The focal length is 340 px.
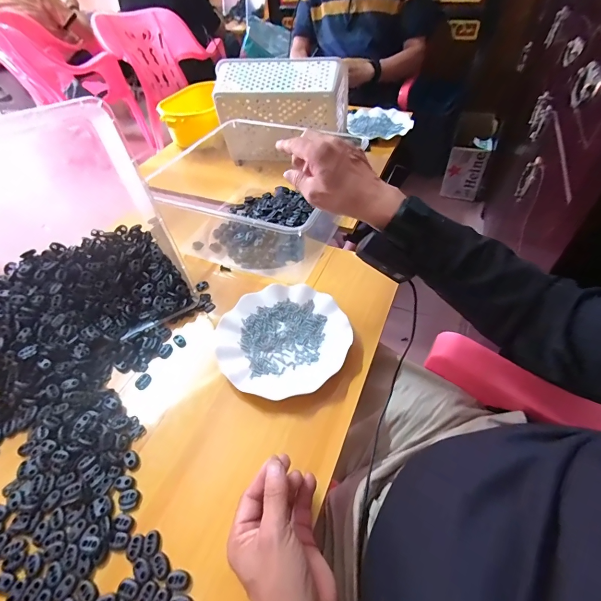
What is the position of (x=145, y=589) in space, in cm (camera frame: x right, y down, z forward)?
(-14.4, 26.9, 33.3)

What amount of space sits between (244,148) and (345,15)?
798 millimetres

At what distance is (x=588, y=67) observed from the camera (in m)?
0.421

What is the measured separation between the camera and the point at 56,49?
1895mm

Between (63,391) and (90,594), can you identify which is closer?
(90,594)

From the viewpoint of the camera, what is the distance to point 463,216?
1646mm

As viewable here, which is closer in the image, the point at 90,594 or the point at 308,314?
the point at 90,594

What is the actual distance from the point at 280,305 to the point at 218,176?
1.537 feet

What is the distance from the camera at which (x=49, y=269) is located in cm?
52.1

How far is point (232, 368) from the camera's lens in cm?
45.8

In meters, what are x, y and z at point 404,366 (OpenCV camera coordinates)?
(0.157, 0.098, 0.512)

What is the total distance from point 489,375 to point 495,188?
1334mm

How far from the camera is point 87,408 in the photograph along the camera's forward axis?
0.445 metres

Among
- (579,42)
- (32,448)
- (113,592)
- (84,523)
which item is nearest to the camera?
(113,592)

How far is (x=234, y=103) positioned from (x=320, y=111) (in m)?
0.191

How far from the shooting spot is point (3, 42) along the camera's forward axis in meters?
1.522

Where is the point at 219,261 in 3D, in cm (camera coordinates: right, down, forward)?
(-14.4, -7.0, 60.7)

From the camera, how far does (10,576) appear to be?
351 millimetres

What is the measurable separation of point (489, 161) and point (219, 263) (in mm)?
1316

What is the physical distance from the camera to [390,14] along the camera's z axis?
3.579 ft

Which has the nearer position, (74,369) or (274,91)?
(74,369)

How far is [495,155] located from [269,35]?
1136 mm

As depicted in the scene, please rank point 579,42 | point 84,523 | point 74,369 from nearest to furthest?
point 84,523 → point 74,369 → point 579,42
